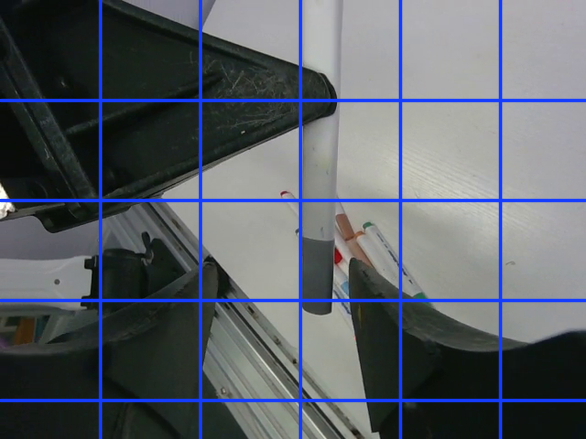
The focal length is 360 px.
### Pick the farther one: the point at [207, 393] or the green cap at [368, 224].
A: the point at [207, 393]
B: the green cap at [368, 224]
A

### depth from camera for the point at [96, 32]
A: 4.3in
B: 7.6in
A

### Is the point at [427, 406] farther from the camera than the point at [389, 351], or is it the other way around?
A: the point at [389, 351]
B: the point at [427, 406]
A

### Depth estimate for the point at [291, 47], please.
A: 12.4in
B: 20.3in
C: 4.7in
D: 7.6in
B

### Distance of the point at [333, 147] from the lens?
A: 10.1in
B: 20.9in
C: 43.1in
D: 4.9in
D

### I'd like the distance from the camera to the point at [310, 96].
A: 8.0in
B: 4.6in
B

